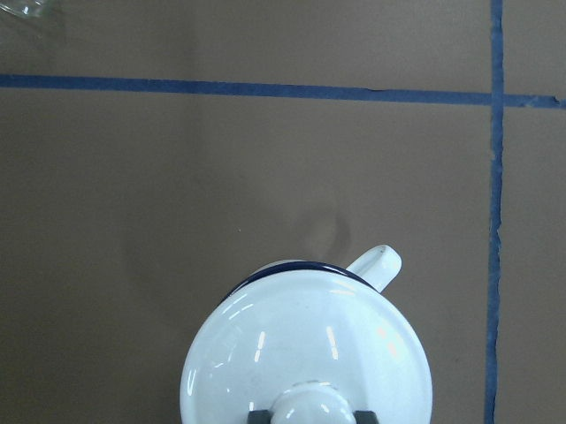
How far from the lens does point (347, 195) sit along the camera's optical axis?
0.32 meters

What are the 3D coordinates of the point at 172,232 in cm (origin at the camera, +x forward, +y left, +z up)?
(31.4, 8.4, -1.5)

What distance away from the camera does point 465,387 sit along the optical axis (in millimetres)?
320

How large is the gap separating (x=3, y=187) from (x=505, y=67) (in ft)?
1.31

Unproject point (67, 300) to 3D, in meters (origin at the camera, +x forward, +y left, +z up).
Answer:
(0.310, 0.163, -0.066)

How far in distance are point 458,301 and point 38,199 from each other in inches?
13.08

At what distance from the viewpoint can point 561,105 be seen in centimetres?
32.5

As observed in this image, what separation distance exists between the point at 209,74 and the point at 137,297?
0.18 meters

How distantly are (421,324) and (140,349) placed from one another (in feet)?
0.71

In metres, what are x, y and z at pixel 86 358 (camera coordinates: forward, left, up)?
(0.310, 0.149, -0.109)

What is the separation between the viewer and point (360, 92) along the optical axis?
320mm

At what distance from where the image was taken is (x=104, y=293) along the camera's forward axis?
311mm

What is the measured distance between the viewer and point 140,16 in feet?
1.03

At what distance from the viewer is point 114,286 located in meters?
0.31

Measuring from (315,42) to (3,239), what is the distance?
0.925 ft

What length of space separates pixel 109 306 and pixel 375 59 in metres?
0.28

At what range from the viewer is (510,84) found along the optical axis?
0.32 m

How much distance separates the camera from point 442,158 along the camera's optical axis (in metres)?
0.32
